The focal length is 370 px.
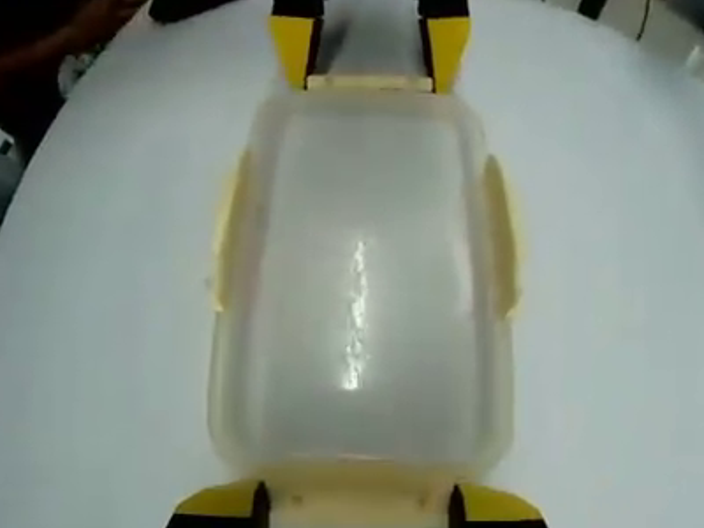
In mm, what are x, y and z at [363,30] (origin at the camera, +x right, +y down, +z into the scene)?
(7, -159, 217)

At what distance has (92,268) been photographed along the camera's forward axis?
0.504 ft

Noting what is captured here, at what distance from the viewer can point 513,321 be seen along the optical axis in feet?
0.456

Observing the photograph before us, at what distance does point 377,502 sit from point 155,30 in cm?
36.1

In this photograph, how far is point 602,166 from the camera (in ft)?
0.568

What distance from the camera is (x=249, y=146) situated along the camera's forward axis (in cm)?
17.6

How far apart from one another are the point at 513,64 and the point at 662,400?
8.48 inches

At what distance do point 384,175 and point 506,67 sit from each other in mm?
128

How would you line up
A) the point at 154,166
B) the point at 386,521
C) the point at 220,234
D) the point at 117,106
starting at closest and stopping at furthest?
1. the point at 386,521
2. the point at 220,234
3. the point at 154,166
4. the point at 117,106

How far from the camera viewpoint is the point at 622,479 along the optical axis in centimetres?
11.0

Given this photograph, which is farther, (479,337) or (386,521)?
(479,337)

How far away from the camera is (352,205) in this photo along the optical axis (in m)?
0.160

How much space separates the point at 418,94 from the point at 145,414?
8.04 inches

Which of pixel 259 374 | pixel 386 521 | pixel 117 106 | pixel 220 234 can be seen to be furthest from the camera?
pixel 117 106

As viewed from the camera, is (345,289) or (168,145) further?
(168,145)

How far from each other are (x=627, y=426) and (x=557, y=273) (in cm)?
7.7

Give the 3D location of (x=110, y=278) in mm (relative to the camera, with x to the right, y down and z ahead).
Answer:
(-115, 3, 151)

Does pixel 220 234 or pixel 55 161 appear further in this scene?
pixel 55 161

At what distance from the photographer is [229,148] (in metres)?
0.176

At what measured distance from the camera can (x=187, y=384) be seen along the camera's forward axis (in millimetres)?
132

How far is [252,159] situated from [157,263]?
0.066 metres

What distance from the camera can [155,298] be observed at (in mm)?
146

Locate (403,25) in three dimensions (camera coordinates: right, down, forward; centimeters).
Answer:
(3.5, -16.8, 22.1)
